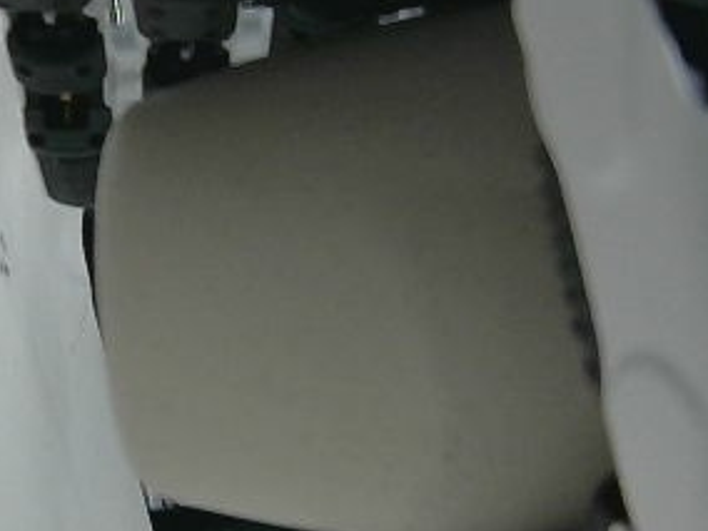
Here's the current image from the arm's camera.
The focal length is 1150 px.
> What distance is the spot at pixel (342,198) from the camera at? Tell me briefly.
Its depth is about 0.108 m.
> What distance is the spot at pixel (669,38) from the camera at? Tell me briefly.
Its depth is about 0.078 m.
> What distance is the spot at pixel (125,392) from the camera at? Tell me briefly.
Its depth is about 0.120 m.
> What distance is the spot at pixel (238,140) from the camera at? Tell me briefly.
Its depth is about 0.114 m.
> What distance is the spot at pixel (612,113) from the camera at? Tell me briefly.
Its depth is about 0.083 m.
